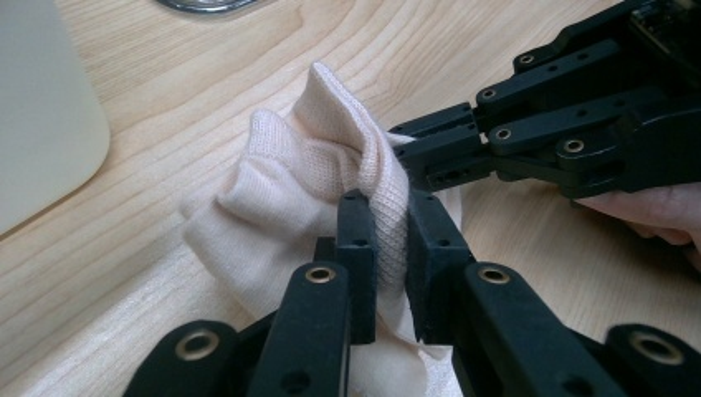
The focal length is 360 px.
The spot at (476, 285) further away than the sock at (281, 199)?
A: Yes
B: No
B
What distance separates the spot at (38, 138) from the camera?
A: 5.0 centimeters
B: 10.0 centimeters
B
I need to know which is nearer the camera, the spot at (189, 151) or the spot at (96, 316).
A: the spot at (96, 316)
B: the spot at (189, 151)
A
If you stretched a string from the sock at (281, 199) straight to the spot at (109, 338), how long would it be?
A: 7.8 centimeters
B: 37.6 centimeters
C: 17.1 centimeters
A
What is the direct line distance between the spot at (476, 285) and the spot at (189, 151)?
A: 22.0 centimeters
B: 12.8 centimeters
B
